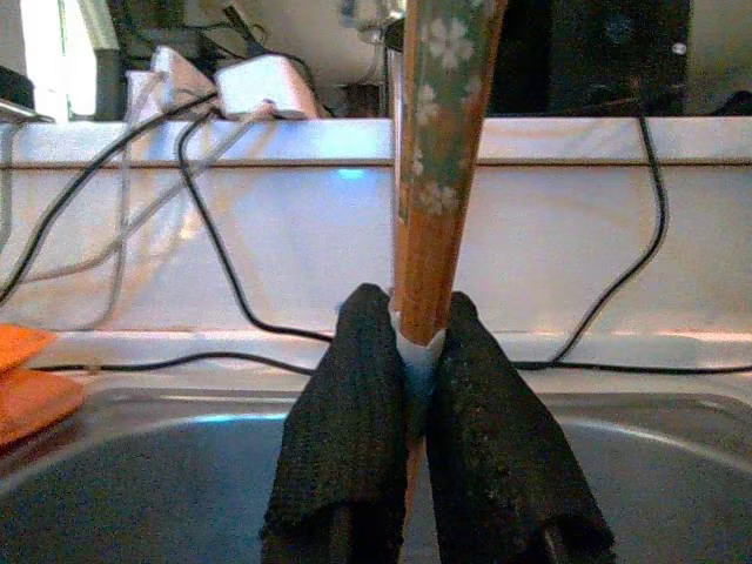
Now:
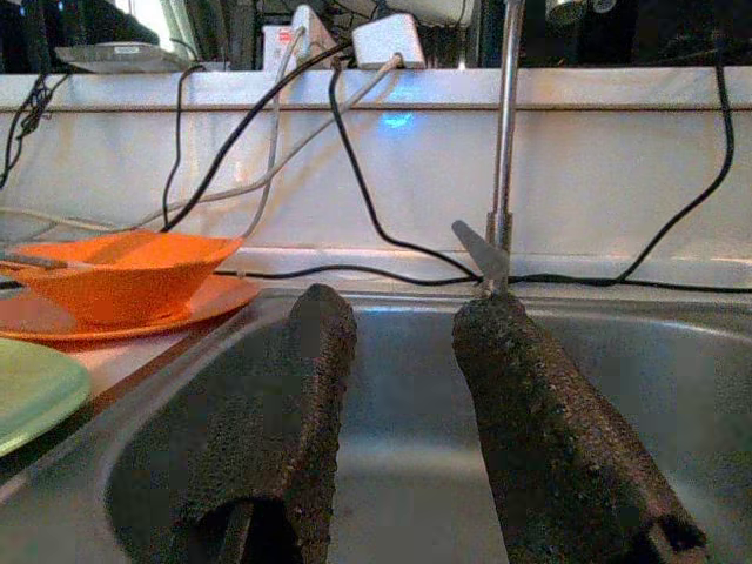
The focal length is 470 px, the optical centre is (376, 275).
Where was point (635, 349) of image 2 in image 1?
hidden
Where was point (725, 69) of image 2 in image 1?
[650, 120]
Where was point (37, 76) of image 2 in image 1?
out of view
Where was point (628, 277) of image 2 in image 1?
[562, 359]
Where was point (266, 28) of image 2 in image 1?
[131, 74]
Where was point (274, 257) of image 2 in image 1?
[138, 344]
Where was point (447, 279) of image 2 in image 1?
hidden
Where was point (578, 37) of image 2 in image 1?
[491, 84]
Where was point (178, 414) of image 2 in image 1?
out of view
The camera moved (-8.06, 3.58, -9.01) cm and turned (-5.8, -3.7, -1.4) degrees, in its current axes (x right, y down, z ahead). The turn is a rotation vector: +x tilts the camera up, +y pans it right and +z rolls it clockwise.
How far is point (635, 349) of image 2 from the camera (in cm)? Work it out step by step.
In image 1: hidden, so can't triangulate
Estimated depth ≈ 43.8 cm
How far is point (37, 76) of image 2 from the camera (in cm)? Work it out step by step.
In image 1: out of view, so can't triangulate
Estimated depth ≈ 53.8 cm
